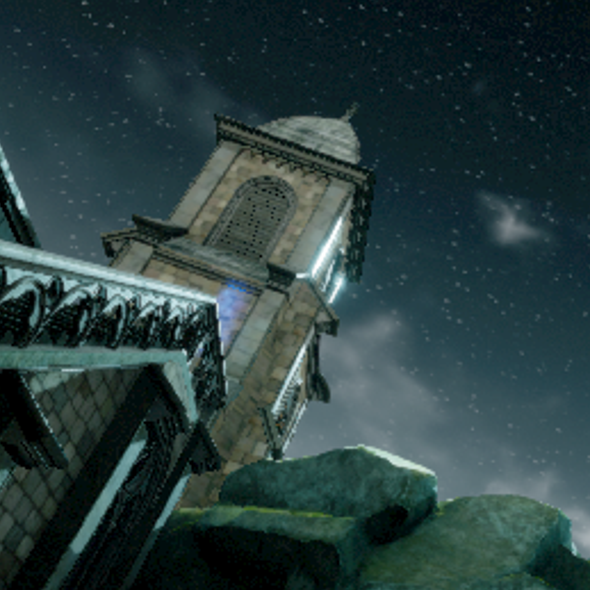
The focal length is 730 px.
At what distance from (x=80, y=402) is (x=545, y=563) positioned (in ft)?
25.3

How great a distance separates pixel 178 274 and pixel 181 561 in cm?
1076

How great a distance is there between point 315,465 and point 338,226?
14.3 metres

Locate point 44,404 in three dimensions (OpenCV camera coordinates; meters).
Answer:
(-3.11, 1.50, 9.85)

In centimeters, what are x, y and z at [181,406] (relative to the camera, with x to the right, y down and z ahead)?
(-175, 188, 1199)

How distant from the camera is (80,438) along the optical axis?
36.2ft

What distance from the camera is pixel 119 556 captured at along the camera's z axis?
13.7 meters

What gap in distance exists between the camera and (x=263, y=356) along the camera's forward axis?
21.7m

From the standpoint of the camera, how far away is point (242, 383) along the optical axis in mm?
20856

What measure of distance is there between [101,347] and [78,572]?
4438 mm

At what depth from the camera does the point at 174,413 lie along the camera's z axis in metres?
12.0

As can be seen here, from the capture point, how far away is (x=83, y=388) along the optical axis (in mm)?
10683

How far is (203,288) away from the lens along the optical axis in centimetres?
2274

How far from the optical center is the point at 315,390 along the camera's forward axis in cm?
2597

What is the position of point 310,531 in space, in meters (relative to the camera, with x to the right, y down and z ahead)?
(0.27, 3.93, 11.58)

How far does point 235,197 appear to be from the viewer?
85.6 feet

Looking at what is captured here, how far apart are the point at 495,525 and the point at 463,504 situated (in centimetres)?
75

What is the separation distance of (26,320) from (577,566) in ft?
29.4
